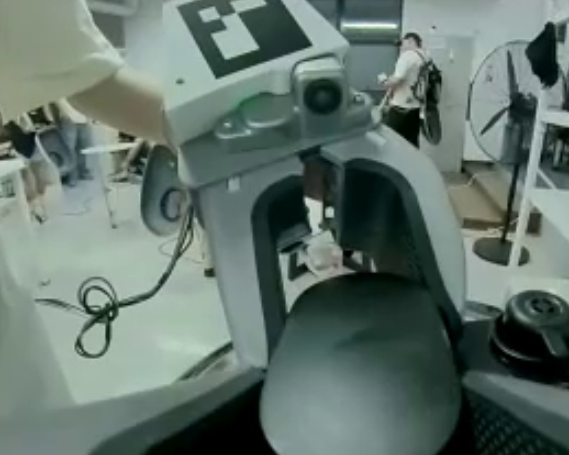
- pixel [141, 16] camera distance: 4.962 m
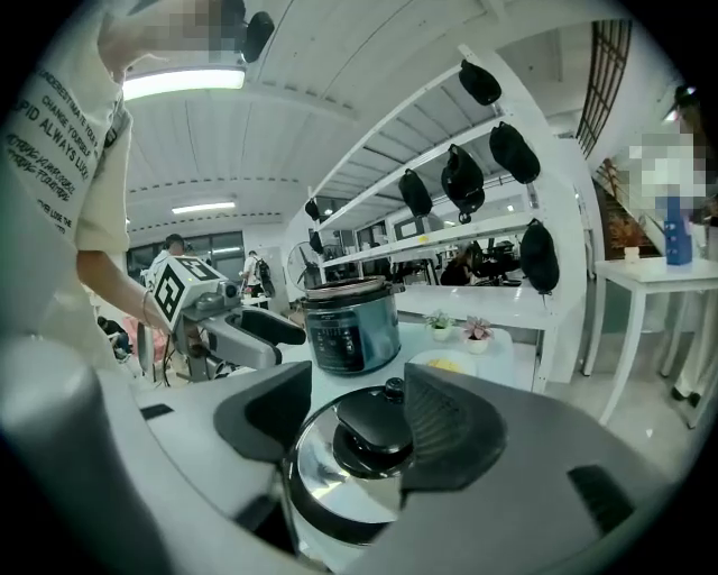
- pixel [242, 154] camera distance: 1.910 m
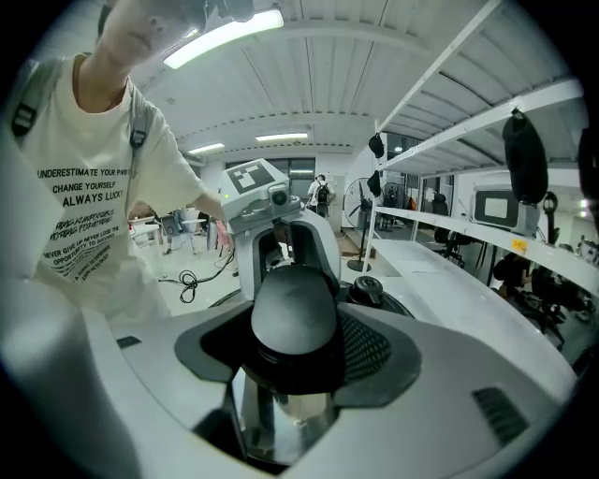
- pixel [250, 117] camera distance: 2.527 m
